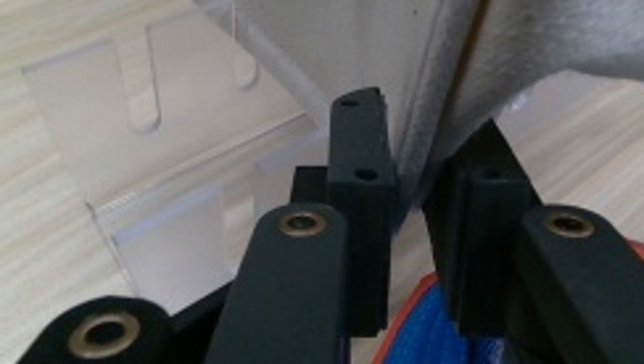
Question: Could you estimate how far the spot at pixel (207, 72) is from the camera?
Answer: 19.7 cm.

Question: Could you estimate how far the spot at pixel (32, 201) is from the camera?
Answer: 21.4 cm.

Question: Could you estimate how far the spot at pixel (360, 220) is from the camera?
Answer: 8.2 cm.

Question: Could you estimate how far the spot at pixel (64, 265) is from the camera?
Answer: 19.9 cm.

